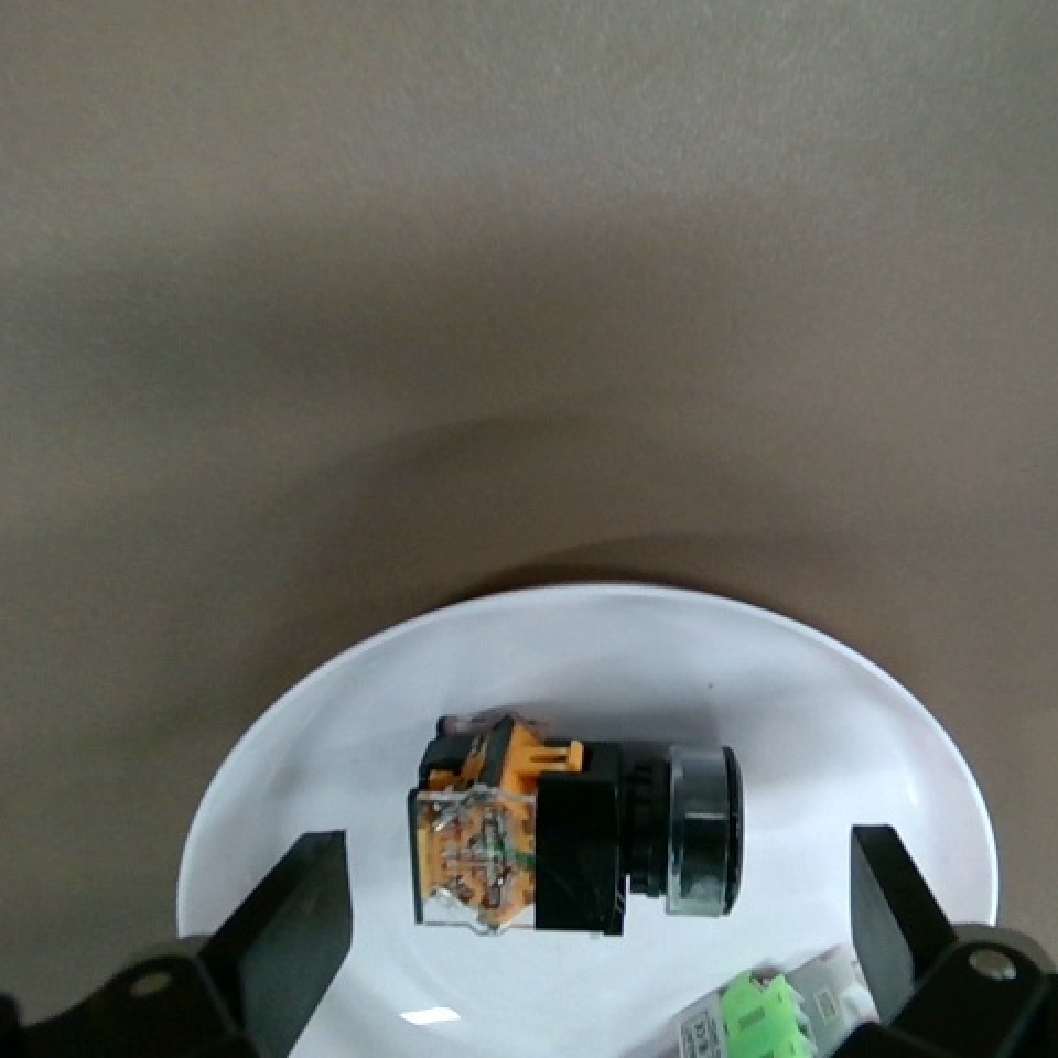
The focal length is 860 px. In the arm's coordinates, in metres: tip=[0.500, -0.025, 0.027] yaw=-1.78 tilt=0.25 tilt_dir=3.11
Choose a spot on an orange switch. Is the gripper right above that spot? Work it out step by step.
Orange switch: pixel (574, 838)
Spot straight below the gripper: (598, 826)
Offset right in the picture: about -0.006 m
Offset up in the picture: about -0.002 m
Picture right, in the arm's axes = (cos(yaw), sin(yaw)) = (cos(-1.78), sin(-1.78)) = (-0.208, -0.978)
Picture up, in the arm's axes = (-sin(yaw), cos(yaw)) = (0.978, -0.208)
Move = offset right * picture right + offset up * picture up = -0.006 * (-0.208, -0.978) + (-0.002) * (0.978, -0.208) = (-0.001, 0.006) m
Target = tip + move = (0.500, -0.025) + (-0.001, 0.006) = (0.499, -0.019) m
Length of the move = sqrt((-0.001)^2 + 0.006^2) = 0.006 m
Lined up (within 0.02 m)? 0.006 < 0.02, so yes
